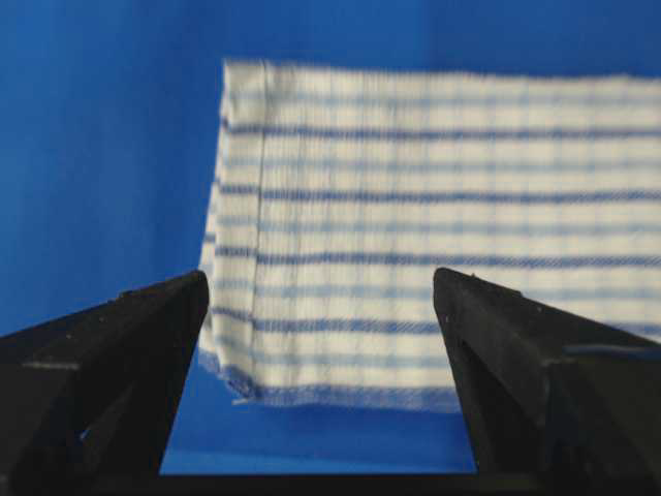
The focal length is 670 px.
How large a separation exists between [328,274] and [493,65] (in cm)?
12.2

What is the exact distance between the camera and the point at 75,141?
295mm

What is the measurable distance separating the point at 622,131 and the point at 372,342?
14.0 cm

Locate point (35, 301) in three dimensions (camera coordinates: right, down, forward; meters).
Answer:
(-0.118, 0.018, 0.273)

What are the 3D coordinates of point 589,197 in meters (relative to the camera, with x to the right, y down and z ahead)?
(0.107, -0.024, 0.274)

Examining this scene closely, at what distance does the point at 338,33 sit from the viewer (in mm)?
308

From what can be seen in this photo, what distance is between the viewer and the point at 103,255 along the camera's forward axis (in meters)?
0.276

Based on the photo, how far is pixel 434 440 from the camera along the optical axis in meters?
0.249

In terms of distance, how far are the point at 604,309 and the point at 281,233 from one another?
0.425 ft

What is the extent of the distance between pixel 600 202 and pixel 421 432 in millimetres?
118

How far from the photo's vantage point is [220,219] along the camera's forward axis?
274 millimetres

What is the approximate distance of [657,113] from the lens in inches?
11.22

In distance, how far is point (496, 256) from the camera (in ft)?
0.872

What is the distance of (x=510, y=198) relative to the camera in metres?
0.274

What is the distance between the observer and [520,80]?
0.964 ft

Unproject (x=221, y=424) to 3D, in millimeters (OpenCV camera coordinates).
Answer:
(-40, 63, 255)

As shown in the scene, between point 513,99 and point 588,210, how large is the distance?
58 mm

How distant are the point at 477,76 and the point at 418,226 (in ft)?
0.252
